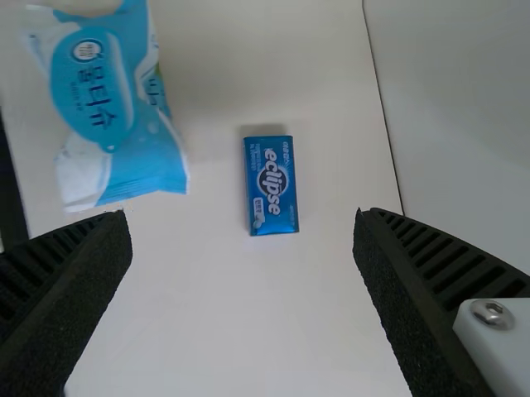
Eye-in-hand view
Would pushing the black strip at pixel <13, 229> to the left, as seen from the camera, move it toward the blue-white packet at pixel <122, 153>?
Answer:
no
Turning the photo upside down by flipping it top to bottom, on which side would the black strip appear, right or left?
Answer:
left
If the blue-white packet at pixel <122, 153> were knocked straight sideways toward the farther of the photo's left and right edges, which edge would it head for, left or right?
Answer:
right
